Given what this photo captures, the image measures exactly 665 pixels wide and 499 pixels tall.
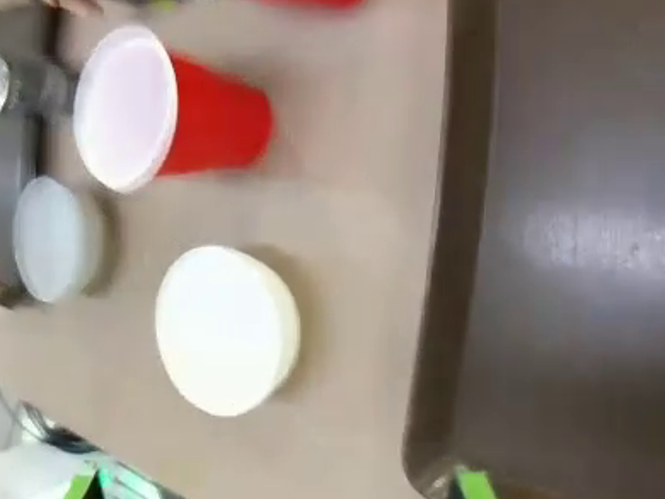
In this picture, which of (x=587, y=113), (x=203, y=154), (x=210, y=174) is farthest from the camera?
(x=210, y=174)

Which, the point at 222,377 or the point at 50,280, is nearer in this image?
the point at 222,377

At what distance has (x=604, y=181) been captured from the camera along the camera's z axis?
30.0 cm

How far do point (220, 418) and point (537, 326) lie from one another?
25.7cm

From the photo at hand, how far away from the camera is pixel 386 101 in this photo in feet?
1.233

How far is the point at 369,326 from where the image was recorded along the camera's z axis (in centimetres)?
38.4

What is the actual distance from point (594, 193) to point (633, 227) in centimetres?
2.7

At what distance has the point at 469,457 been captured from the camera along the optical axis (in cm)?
34.5

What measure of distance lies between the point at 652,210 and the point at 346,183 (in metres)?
0.187

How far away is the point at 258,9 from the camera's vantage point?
435 mm

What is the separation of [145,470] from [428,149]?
377 millimetres

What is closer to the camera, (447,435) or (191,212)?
(447,435)

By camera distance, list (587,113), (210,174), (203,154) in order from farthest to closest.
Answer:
(210,174) → (203,154) → (587,113)

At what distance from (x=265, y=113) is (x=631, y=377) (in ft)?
0.941

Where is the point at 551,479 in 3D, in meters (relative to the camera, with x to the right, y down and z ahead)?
(0.126, 0.125, 0.316)

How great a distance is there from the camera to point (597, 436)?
302 mm

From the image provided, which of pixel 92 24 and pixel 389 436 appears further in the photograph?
pixel 92 24

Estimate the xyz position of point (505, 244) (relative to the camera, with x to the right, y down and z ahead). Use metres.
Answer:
(0.095, -0.004, 0.333)

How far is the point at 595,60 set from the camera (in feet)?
0.979

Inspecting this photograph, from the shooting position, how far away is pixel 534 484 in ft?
1.055

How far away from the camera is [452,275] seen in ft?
1.101

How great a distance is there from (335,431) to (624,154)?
25.0 centimetres

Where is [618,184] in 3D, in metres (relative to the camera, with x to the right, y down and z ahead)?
(0.147, -0.036, 0.296)
